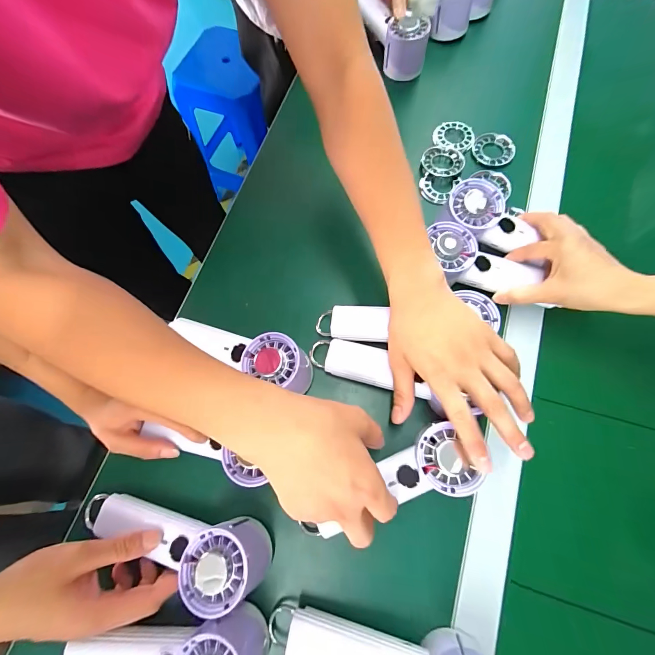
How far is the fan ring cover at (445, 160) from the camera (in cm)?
48.0
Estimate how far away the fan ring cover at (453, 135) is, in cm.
49.7
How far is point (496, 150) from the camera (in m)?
0.481
